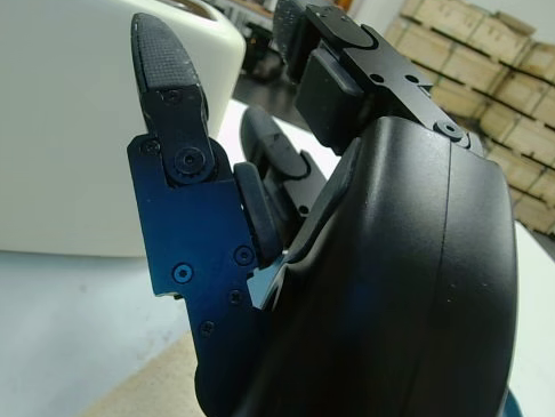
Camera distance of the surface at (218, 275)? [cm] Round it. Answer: Approx. 7 cm.
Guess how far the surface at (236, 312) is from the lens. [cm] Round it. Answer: Approx. 7 cm.
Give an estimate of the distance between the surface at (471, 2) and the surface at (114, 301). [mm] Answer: Approx. 3373 mm.
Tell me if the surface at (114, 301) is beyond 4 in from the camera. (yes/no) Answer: Yes.
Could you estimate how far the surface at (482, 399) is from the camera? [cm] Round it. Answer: Approx. 5 cm.
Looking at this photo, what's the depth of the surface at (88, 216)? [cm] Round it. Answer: Approx. 20 cm.
